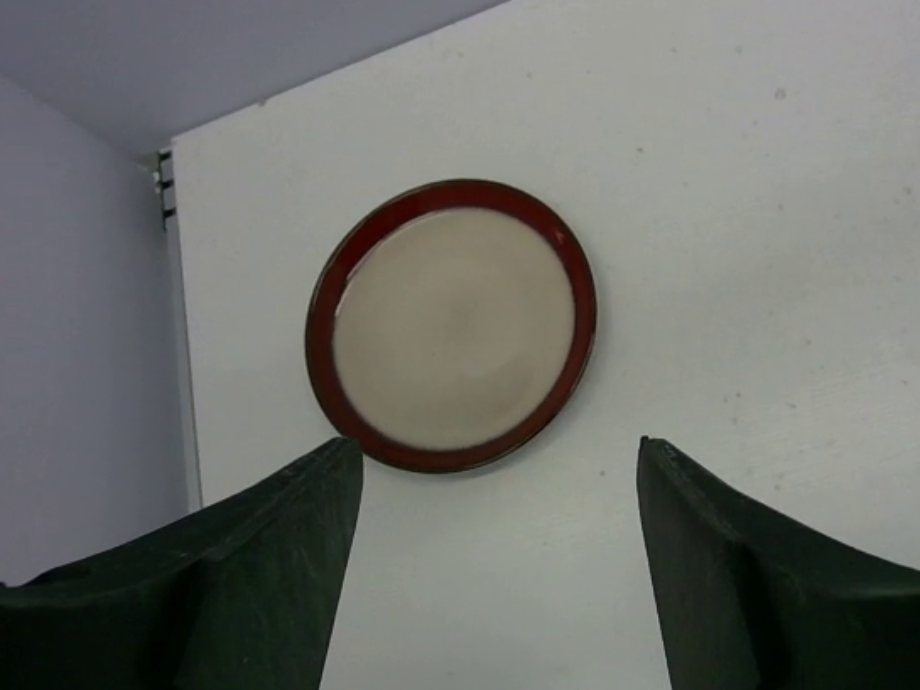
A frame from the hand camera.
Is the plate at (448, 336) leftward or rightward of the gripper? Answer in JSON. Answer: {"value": "left"}
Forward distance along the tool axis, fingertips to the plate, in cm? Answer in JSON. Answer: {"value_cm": 21.3}
